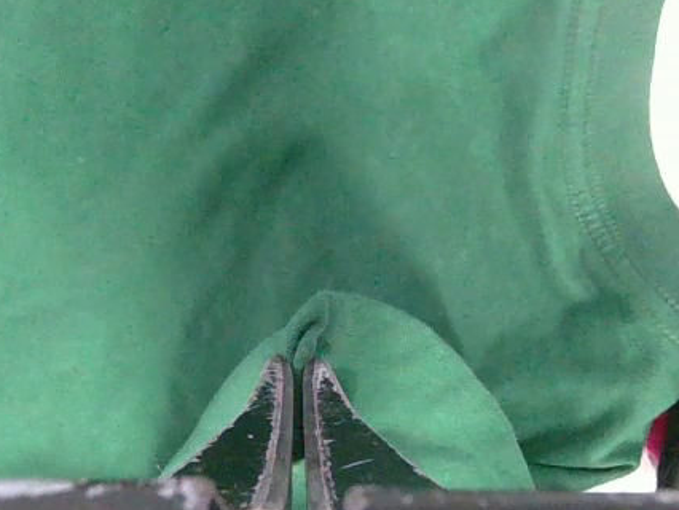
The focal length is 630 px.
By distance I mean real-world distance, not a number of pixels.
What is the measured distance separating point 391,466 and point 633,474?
0.680 ft

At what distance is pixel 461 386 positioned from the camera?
0.220 meters

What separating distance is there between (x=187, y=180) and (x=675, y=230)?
18.3 centimetres

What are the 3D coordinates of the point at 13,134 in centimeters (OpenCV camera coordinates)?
(-13.9, -5.1, 26.2)

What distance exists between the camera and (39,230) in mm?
272

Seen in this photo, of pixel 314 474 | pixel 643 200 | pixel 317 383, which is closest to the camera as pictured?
pixel 314 474

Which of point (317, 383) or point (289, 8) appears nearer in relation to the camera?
point (317, 383)

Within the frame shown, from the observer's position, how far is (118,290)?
0.894 feet

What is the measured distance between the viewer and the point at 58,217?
0.269 meters

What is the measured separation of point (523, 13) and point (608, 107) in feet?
0.139

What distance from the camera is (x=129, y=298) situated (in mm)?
272

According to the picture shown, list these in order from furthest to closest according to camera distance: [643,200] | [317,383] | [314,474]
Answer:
[643,200], [317,383], [314,474]

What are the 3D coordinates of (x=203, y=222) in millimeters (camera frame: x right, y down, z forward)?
(-56, -14, 257)

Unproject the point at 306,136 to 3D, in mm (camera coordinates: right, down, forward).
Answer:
(-13, -45, 241)

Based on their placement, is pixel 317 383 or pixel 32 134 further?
pixel 32 134

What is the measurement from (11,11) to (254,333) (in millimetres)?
160

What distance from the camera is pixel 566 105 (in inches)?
8.70

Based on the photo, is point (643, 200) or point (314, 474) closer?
point (314, 474)

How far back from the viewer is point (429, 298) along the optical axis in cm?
24.9

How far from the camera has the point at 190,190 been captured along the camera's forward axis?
0.255m

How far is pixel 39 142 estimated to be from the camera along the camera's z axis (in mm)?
261

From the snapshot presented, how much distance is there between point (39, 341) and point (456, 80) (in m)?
0.219

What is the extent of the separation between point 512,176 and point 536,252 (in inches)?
1.18
